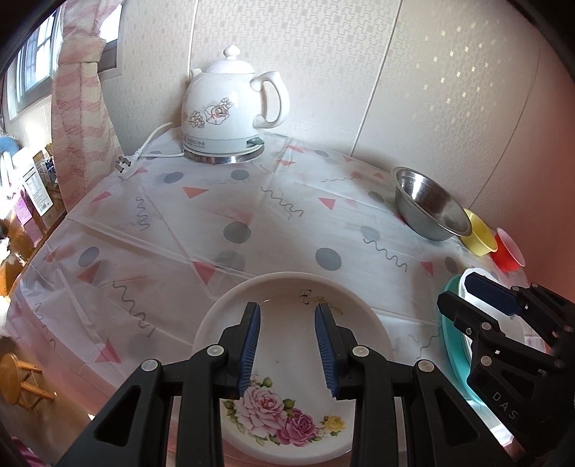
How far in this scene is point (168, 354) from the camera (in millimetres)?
144

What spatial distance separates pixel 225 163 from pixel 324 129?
23.3 centimetres

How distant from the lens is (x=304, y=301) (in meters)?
0.192

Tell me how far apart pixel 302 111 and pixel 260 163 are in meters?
0.170

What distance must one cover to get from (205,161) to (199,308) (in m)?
0.250

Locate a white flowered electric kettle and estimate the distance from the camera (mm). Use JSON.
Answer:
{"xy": [230, 111], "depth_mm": 267}

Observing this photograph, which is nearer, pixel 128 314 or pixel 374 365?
pixel 374 365

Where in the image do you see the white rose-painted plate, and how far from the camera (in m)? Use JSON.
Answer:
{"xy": [288, 402], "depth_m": 0.137}

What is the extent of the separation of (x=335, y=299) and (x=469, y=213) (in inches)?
15.92

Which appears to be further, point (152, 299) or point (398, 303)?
point (398, 303)

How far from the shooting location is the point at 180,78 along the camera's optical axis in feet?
1.116

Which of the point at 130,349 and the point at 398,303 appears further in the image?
the point at 398,303

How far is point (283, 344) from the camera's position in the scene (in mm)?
168

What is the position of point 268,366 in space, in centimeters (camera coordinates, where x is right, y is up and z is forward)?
(-1.3, -8.9, 15.4)

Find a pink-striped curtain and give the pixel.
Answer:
(83, 108)

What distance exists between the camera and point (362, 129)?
15.69 inches

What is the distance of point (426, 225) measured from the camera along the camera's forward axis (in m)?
0.279

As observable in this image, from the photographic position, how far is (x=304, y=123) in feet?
1.353

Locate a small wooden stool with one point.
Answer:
[22,381]

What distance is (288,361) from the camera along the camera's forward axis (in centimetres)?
15.9

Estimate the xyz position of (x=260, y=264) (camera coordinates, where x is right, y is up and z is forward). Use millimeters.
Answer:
(-25, -13, 218)
